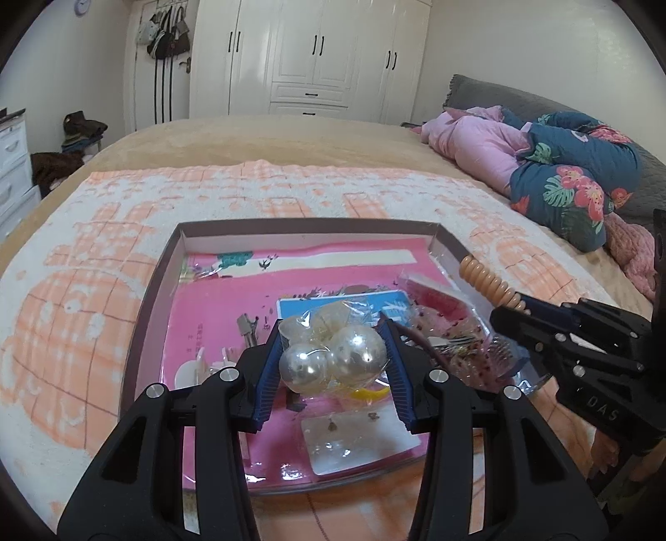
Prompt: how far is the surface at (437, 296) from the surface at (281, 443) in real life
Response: 17.7 cm.

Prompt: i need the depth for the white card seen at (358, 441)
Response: 12.1 cm.

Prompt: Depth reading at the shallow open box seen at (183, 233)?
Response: 22.7 cm.

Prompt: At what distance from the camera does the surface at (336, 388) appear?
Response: 9.4 cm.

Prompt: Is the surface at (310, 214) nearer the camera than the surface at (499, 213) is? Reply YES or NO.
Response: YES.

